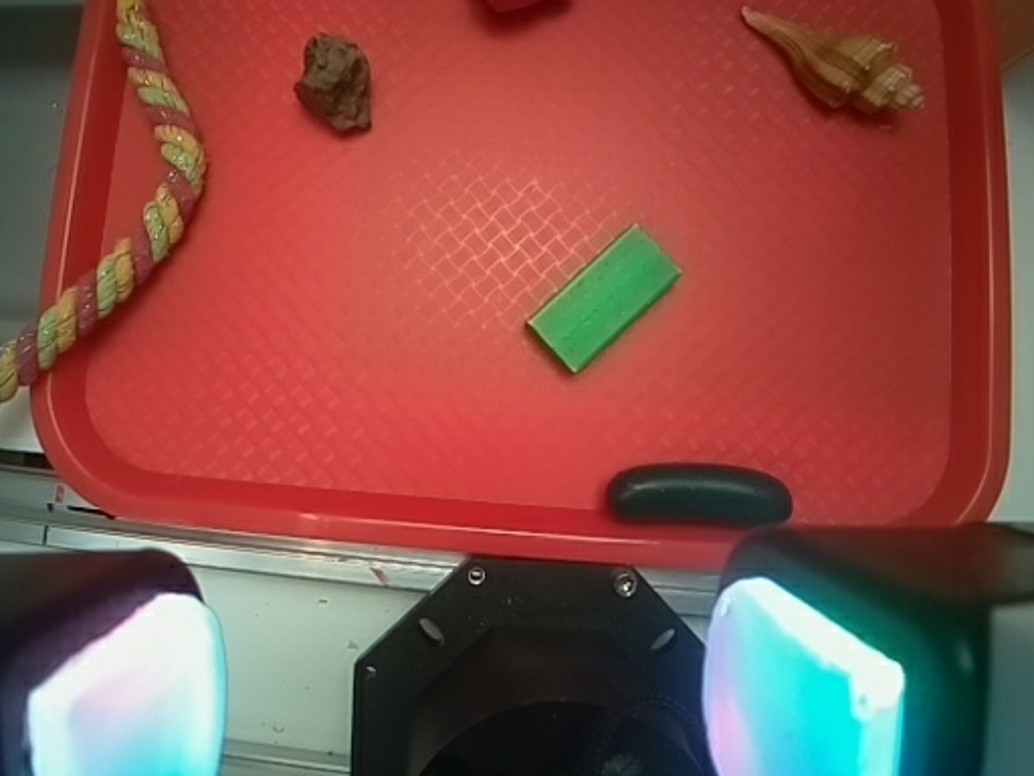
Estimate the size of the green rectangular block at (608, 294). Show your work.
True size: about 6.5 cm
Edges: (552, 348), (659, 247)
Apparent size = sqrt((659 - 552)^2 + (348 - 247)^2) = 147 px
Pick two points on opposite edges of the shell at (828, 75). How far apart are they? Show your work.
True size: about 3.0 cm
Edges: (823, 100), (838, 35)
Apparent size = sqrt((838 - 823)^2 + (100 - 35)^2) = 67 px
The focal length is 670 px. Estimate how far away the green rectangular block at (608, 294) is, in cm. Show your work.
Depth = focal length * true size / apparent size = 670 * 6.5 / 147 = 29.6 cm
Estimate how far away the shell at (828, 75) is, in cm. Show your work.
Depth = focal length * true size / apparent size = 670 * 3.0 / 67 = 30.0 cm
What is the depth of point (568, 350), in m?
0.286
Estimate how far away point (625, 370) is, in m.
0.293
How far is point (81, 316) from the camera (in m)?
0.280
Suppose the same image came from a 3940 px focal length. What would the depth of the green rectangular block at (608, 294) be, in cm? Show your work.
Depth = focal length * true size / apparent size = 3940 * 6.5 / 147 = 174.2 cm
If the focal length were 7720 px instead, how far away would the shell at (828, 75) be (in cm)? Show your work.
Depth = focal length * true size / apparent size = 7720 * 3.0 / 67 = 345.7 cm
